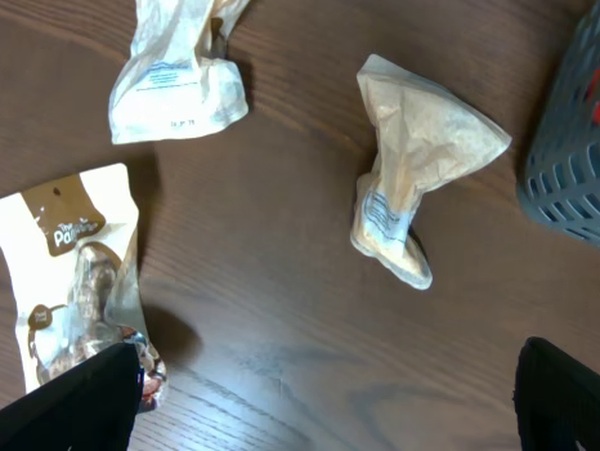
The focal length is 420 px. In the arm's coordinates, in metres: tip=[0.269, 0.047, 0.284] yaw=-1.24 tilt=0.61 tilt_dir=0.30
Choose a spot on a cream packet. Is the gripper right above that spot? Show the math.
Cream packet: at (177, 97)
Spot straight below the gripper: (292, 304)
Error right in the image ≈ -0.102 m
Error up in the image ≈ 0.178 m
Image right, in the arm's axes = (cos(yaw), sin(yaw)) = (cos(-1.24), sin(-1.24)) = (0.325, -0.946)
Image up, in the arm's axes = (-sin(yaw), cos(yaw)) = (0.946, 0.325)
Move = error right × image right + error up × image up = -0.102 × (0.325, -0.946) + 0.178 × (0.946, 0.325) = (0.135, 0.154) m
New position = tip + move = (0.269, 0.047) + (0.135, 0.154) = (0.404, 0.201) m
Length of the move = √(0.135² + 0.154²) = 0.205 m
Lined up (within 0.02 m)? 0.205 ≥ 0.02, so no
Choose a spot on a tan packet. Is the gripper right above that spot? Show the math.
Tan packet: at (440, 139)
Spot straight below the gripper: (292, 304)
Error right in the image ≈ 0.131 m
Error up in the image ≈ 0.147 m
Image right, in the arm's axes = (cos(yaw), sin(yaw)) = (cos(-1.24), sin(-1.24)) = (0.325, -0.946)
Image up, in the arm's axes = (-sin(yaw), cos(yaw)) = (0.946, 0.325)
Move = error right × image right + error up × image up = 0.131 × (0.325, -0.946) + 0.147 × (0.946, 0.325) = (0.182, -0.076) m
New position = tip + move = (0.269, 0.047) + (0.182, -0.076) = (0.451, -0.029) m
Length of the move = √(0.182² + (-0.076)²) = 0.197 m
Lined up (within 0.02 m)? 0.197 ≥ 0.02, so no
